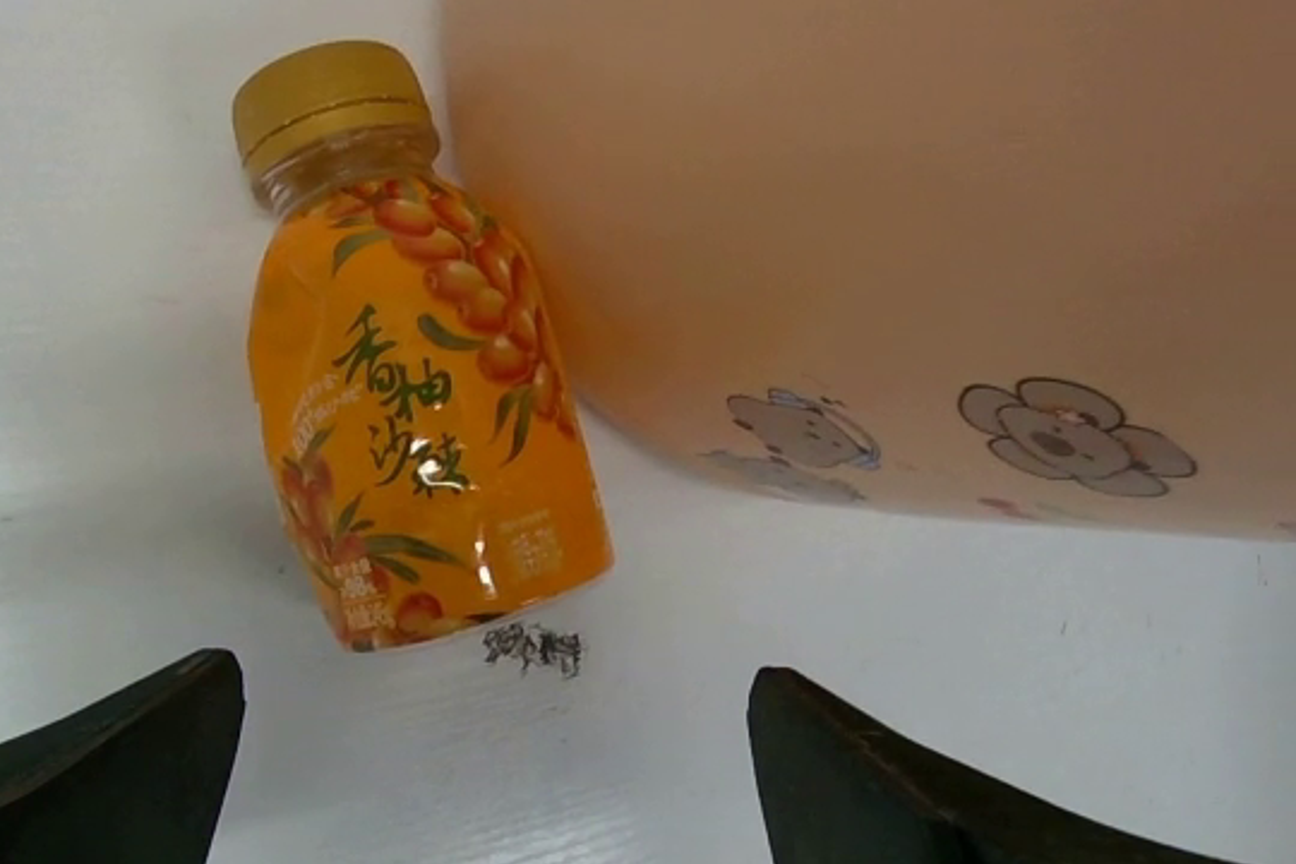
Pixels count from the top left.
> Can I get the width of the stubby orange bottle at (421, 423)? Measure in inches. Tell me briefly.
The estimated width of the stubby orange bottle at (421, 423) is 2.4 inches.
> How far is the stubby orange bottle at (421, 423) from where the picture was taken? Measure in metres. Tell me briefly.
The z-distance from the camera to the stubby orange bottle at (421, 423) is 0.171 metres.
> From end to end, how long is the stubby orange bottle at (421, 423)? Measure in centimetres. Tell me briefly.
Measured along its longest side, the stubby orange bottle at (421, 423) is about 11.3 centimetres.
